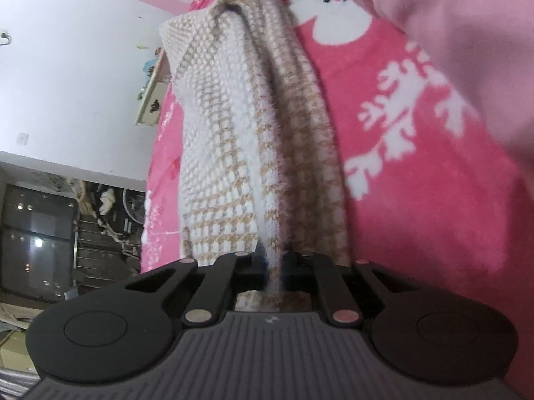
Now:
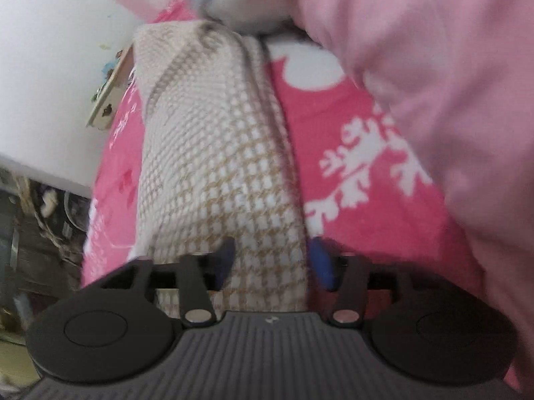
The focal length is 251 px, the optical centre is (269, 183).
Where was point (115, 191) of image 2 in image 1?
[166, 180]
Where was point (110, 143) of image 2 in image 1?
[159, 135]
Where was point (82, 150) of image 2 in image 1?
[134, 147]
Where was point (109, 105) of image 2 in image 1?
[156, 101]
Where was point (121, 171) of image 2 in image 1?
[171, 159]
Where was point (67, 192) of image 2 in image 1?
[124, 189]
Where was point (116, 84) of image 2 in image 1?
[160, 79]
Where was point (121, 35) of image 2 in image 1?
[156, 32]
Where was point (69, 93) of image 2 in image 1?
[114, 95]
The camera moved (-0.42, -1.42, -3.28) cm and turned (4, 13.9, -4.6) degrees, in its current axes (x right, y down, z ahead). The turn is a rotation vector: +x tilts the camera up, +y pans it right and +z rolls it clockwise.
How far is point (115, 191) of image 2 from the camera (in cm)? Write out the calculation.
Match in image 1: (166, 180)
Lens distortion: too large to triangulate
Estimated depth ≈ 56.0 cm
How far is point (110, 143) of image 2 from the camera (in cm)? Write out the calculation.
Match in image 1: (159, 135)
Lens distortion: too large to triangulate
Estimated depth ≈ 73.6 cm
